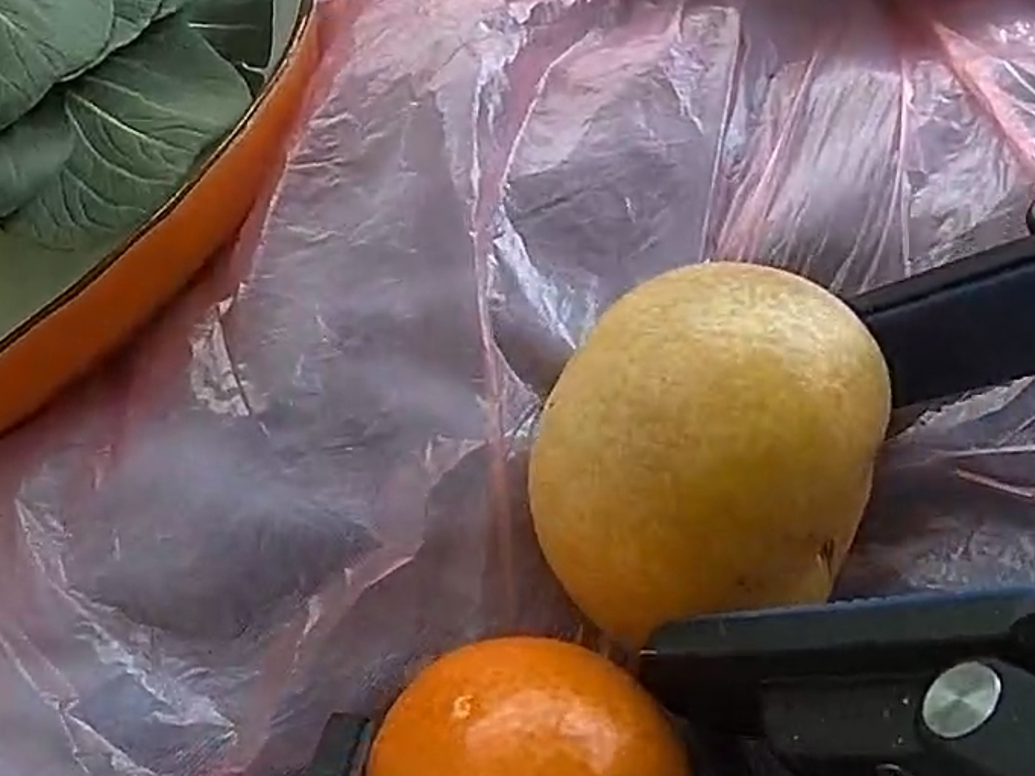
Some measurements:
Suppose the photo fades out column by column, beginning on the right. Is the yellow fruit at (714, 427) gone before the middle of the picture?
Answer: Yes
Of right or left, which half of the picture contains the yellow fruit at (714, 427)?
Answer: Right
